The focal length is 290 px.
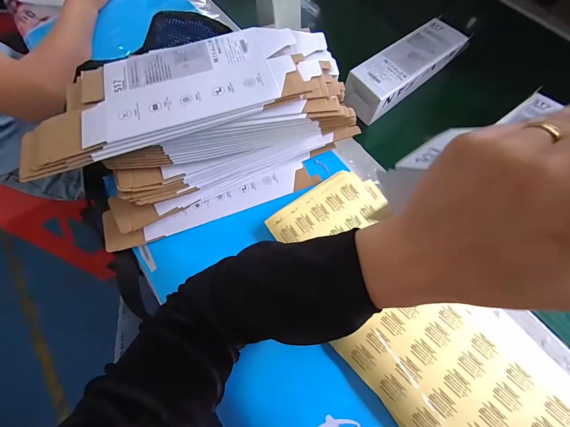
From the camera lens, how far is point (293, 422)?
29.0cm

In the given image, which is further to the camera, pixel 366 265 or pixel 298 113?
pixel 298 113

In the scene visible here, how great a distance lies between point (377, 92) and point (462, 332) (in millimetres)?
302

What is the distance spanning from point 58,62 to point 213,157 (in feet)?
1.20

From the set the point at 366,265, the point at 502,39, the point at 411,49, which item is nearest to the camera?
the point at 366,265

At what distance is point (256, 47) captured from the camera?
0.32 metres

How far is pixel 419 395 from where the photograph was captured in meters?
0.27

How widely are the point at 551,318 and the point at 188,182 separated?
44.2 centimetres

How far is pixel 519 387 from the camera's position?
0.27 meters

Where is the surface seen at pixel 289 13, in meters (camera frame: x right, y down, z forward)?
(0.005, -0.243, 0.351)

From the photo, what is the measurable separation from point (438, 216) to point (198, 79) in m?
0.27

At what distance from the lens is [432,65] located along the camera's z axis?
412 mm

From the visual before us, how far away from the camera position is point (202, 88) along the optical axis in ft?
0.98

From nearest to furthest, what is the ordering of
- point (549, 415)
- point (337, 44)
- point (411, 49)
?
1. point (549, 415)
2. point (411, 49)
3. point (337, 44)

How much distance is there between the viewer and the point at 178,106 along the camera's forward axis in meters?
0.29

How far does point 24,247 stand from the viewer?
46.69 inches

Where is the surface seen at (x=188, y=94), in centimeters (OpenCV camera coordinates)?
(-9.9, -12.2, 29.7)

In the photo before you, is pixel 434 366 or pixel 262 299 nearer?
pixel 262 299

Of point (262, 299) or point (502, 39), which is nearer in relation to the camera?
point (262, 299)

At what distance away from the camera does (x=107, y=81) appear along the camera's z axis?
31.1 centimetres

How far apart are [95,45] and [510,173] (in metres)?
0.67

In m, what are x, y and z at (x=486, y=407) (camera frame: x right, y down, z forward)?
(0.184, 0.177, 0.263)

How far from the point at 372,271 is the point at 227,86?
23.8 centimetres
